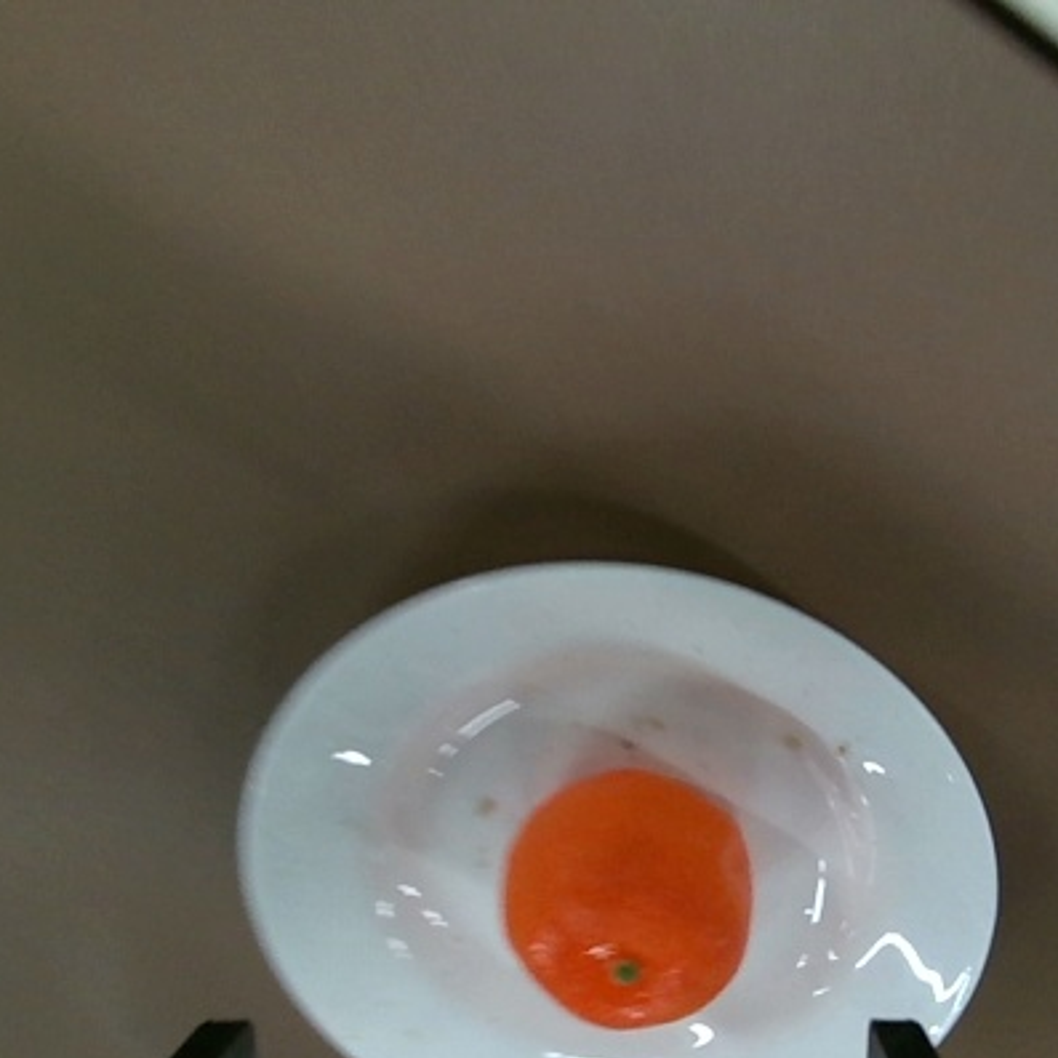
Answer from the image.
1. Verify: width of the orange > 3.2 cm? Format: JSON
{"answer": true}
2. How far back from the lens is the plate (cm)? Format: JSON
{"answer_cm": 30.0}
